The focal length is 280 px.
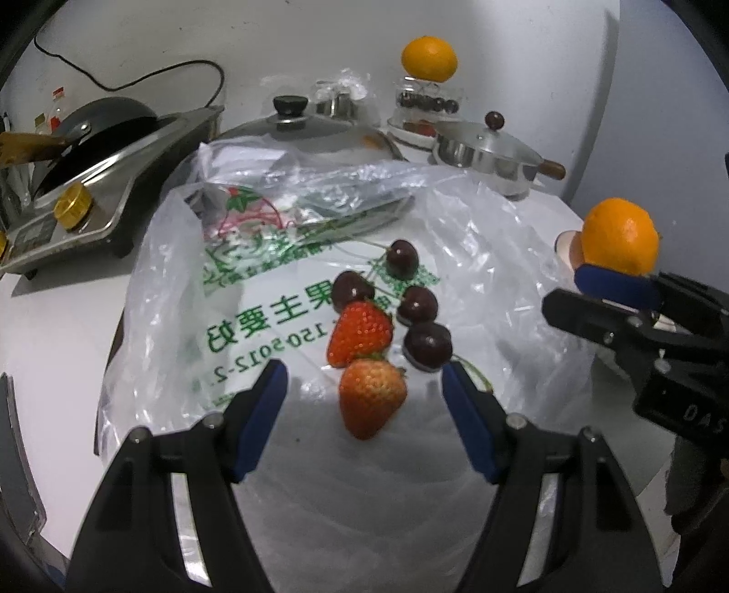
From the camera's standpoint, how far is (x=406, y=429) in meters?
0.132

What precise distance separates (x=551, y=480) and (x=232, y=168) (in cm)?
29.1

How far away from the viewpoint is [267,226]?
0.654ft

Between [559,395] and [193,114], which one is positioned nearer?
[559,395]

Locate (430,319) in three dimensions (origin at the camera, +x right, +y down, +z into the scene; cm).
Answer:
(4.2, 1.5, 17.0)

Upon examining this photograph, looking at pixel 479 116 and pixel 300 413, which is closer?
pixel 300 413

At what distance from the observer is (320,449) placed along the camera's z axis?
0.123 metres

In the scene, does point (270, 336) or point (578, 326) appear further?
point (270, 336)

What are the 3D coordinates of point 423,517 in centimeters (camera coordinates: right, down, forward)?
(2.9, 10.6, 9.9)

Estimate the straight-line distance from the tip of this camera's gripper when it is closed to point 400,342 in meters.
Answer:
0.046

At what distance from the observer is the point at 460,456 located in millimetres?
122

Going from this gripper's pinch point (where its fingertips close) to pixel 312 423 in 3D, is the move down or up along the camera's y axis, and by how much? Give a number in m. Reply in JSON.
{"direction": "down", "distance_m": 0.031}

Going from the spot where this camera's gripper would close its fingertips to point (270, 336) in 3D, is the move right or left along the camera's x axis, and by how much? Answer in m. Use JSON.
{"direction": "left", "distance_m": 0.057}

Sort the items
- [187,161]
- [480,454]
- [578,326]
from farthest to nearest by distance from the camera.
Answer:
1. [187,161]
2. [578,326]
3. [480,454]

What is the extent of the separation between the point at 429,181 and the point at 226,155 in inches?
6.15

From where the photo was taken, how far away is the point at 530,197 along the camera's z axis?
14.04 inches

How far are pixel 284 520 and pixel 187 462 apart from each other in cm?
7.4

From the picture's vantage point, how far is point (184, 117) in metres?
0.288

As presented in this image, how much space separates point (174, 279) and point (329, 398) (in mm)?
99

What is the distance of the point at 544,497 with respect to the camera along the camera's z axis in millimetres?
98

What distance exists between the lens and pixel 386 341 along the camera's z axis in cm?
14.6

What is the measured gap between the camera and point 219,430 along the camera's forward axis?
0.222ft

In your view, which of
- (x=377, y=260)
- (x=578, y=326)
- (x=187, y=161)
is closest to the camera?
(x=578, y=326)

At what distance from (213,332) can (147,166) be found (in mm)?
179

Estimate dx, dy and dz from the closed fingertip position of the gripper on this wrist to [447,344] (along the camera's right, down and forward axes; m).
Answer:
(0.047, -0.008, 0.017)

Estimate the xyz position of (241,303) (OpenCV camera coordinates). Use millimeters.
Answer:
(-84, 6, 181)
